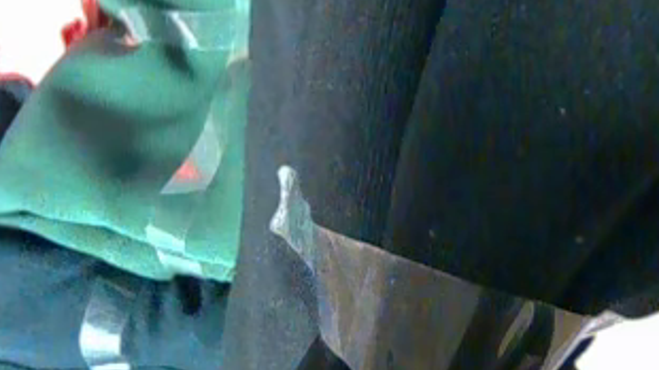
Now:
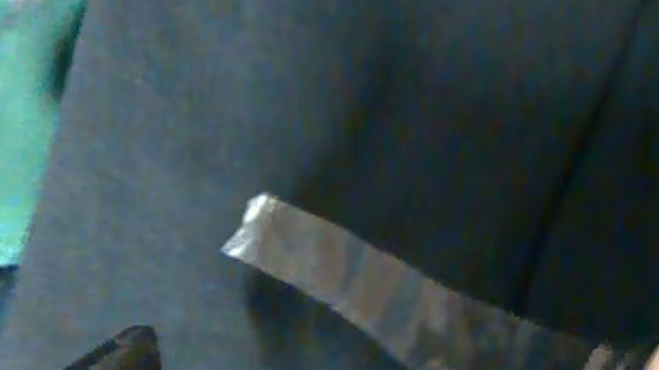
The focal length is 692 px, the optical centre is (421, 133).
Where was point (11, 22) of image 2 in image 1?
[229, 82]
